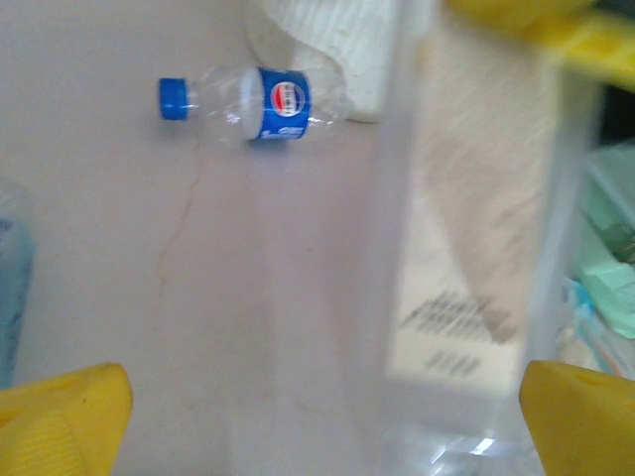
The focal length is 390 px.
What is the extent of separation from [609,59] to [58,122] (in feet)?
1.052

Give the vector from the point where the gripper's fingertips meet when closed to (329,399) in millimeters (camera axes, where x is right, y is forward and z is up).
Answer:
(6, 162, -71)

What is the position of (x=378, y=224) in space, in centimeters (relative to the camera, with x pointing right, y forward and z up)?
(5.4, 35.1, 1.2)

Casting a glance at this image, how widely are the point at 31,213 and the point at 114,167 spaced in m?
0.061

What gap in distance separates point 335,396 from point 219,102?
0.227 meters

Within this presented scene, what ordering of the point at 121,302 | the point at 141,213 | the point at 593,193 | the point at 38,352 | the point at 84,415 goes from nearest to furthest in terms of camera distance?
the point at 84,415
the point at 38,352
the point at 121,302
the point at 141,213
the point at 593,193

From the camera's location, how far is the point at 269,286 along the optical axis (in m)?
0.279

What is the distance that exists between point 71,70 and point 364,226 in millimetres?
269

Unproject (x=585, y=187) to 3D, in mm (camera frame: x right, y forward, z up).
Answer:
(267, 385, 49)

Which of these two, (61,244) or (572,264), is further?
(572,264)

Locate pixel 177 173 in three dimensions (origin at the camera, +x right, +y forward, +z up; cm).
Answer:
(-10.7, 29.7, 4.9)

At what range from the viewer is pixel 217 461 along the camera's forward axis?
21.3 centimetres

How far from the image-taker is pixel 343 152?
1.254 ft

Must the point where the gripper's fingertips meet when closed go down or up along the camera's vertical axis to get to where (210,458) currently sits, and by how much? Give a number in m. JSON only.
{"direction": "down", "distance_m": 0.087}

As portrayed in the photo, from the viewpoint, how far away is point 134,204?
0.887 ft

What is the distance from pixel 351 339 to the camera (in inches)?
11.13

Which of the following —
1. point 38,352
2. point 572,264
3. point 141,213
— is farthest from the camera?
point 572,264

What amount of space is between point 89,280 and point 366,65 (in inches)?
11.07

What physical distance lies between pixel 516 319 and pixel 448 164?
45mm

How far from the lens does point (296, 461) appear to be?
22.8 cm

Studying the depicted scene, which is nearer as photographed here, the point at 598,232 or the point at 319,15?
the point at 319,15

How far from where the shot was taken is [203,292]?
0.259m

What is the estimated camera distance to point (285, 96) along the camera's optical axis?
305 mm

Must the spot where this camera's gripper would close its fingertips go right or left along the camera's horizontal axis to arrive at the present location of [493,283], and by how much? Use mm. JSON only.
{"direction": "right", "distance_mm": 45}

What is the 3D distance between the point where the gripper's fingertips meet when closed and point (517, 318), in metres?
0.053

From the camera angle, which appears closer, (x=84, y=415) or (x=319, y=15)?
(x=84, y=415)

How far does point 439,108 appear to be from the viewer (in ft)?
0.350
